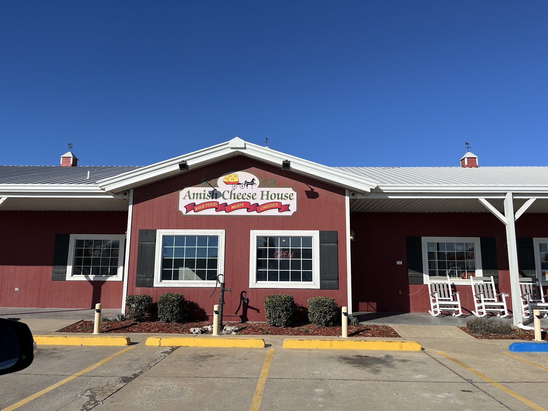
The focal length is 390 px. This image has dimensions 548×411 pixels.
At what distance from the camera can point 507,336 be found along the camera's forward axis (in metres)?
8.74

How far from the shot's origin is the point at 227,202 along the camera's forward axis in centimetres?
1034

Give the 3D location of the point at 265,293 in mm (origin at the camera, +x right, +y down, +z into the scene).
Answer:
(-216, 2272, 9969)

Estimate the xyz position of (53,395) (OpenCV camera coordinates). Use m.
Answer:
(-2.81, 2.42, 4.91)

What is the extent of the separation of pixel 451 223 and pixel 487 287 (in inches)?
85.2

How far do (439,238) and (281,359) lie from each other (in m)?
7.67

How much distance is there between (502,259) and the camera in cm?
1212

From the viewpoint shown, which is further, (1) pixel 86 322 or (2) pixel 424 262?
(2) pixel 424 262

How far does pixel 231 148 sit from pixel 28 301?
830 cm

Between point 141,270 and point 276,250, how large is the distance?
359 centimetres

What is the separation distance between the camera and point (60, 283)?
12.2 metres

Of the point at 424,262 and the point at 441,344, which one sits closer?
the point at 441,344

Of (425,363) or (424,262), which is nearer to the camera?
(425,363)

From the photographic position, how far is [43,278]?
40.1ft

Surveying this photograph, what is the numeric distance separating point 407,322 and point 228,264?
4958 mm

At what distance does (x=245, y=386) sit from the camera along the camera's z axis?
5.30 m

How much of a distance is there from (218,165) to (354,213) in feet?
15.6

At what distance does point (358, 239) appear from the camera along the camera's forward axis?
40.4 feet

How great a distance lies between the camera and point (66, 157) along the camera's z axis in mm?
17312

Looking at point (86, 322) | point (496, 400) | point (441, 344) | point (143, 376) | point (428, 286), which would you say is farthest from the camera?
point (428, 286)

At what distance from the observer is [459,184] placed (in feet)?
33.6

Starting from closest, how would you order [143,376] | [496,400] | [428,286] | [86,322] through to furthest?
[496,400], [143,376], [86,322], [428,286]

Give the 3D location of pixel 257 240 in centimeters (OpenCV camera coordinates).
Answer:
(-42, 92, 1018)
